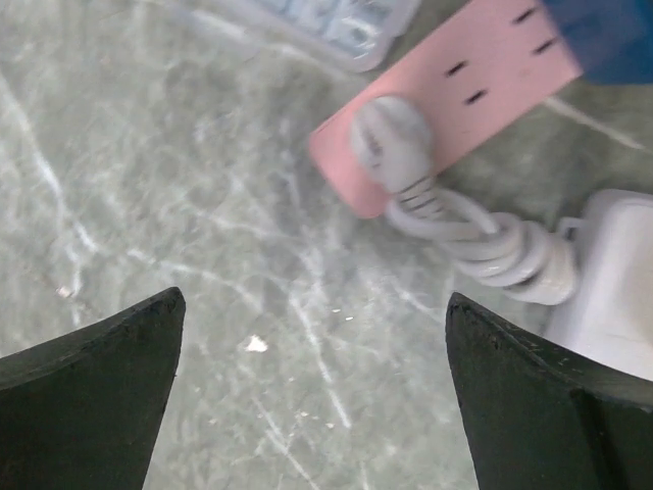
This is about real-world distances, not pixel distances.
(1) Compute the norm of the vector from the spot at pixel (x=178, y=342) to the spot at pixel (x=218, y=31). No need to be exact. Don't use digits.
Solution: Six inches
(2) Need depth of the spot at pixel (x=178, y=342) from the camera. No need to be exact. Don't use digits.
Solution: Six inches
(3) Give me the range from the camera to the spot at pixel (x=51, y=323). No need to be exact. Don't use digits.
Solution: Eleven inches
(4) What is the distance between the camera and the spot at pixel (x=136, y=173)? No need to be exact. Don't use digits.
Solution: Nine inches
